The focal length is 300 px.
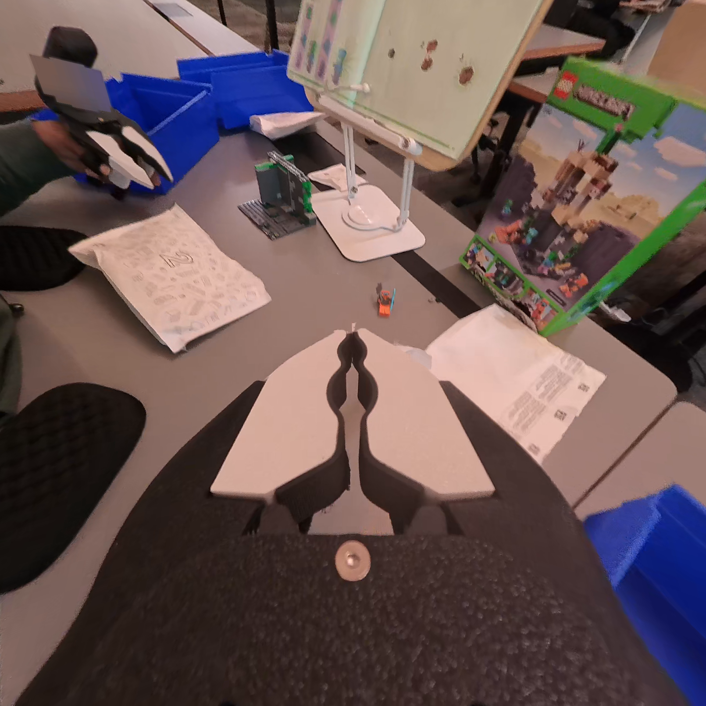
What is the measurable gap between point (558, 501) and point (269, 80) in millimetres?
985

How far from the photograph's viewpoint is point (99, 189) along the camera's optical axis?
58.4cm

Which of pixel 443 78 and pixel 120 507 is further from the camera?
pixel 443 78

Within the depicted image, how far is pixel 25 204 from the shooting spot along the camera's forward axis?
0.538m

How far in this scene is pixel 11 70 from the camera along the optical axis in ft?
2.406

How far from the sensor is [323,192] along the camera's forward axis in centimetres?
62.7

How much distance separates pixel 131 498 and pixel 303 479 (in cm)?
32.9

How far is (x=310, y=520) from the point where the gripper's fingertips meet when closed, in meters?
0.229

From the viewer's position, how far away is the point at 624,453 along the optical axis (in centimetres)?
36.7

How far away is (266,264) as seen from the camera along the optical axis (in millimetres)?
498

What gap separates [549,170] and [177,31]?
1.420 m

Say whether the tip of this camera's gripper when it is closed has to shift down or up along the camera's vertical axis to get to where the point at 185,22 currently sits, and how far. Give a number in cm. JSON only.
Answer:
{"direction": "up", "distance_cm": 123.9}

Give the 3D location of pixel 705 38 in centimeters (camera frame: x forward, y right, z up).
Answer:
(95.7, 114.0, 101.7)

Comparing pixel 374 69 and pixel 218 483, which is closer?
pixel 218 483

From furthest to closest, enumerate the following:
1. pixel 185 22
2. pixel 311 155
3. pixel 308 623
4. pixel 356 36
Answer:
pixel 185 22
pixel 311 155
pixel 356 36
pixel 308 623

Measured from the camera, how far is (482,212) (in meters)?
1.953

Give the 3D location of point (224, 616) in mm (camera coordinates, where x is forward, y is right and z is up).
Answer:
(43, -19, -39)

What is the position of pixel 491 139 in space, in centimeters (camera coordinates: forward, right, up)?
(219.6, 102.4, 158.0)

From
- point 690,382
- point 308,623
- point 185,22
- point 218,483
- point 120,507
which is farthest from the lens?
point 690,382

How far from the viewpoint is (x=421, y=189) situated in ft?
6.820

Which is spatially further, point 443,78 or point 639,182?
point 443,78

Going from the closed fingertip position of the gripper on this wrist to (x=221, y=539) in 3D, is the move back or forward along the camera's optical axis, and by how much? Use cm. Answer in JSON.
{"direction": "back", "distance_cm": 8.8}

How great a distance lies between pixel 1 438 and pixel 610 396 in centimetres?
71.0

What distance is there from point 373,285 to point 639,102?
34.1 centimetres

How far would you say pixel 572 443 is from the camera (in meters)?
0.359

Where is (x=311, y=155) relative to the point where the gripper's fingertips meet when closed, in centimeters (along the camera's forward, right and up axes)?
(58.1, -10.2, 47.5)

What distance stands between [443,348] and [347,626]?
37.1 cm
